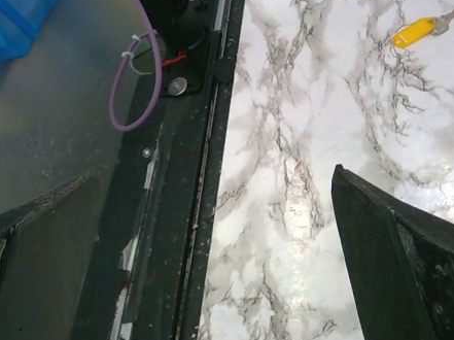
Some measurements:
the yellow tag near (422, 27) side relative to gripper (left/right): Right
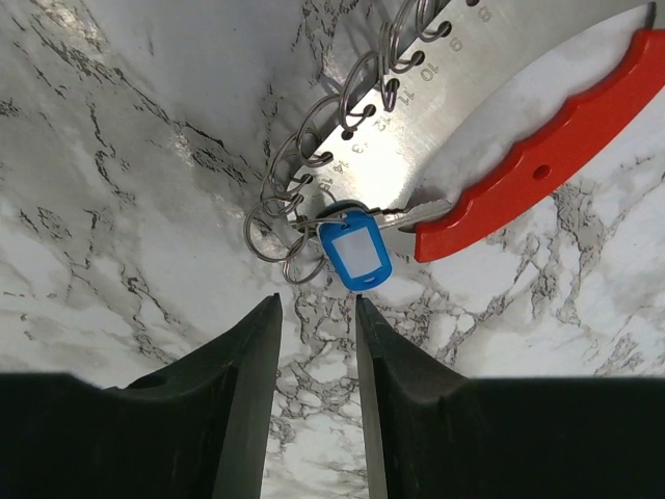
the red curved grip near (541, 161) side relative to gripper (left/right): Right
